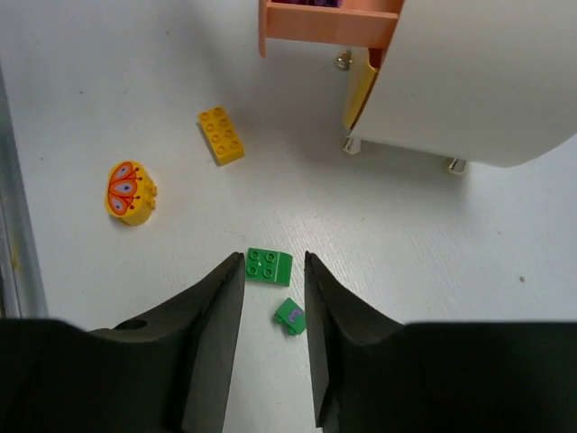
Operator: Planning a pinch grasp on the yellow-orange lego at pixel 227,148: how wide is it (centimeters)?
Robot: 3.1 centimeters.
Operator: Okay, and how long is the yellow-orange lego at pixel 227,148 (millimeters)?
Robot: 65 millimeters.
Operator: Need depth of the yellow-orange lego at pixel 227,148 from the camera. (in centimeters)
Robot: 39.6 centimeters.
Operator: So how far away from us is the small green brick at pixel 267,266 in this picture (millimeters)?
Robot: 357 millimeters.
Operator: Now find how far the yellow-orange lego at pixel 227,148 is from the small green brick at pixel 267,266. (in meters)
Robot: 0.141 meters.
